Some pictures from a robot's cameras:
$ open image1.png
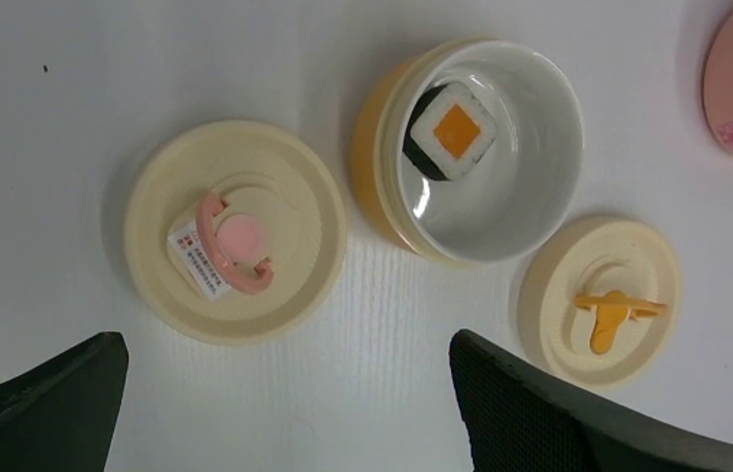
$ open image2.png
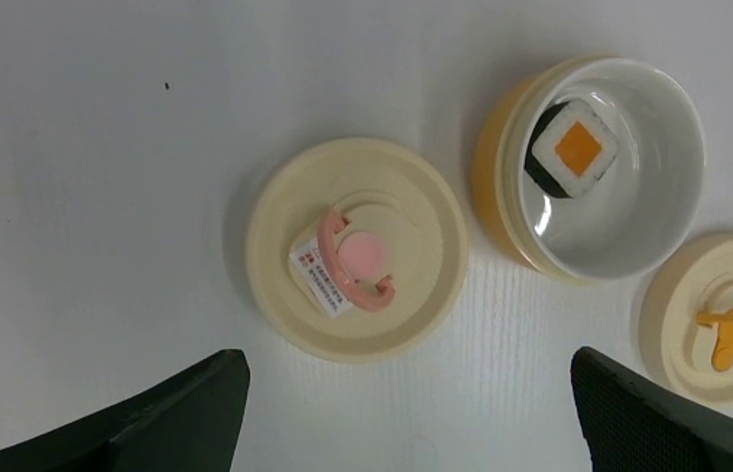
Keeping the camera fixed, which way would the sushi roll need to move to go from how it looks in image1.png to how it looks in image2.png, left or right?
right
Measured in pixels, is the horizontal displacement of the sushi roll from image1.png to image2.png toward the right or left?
right
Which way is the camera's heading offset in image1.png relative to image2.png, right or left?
right
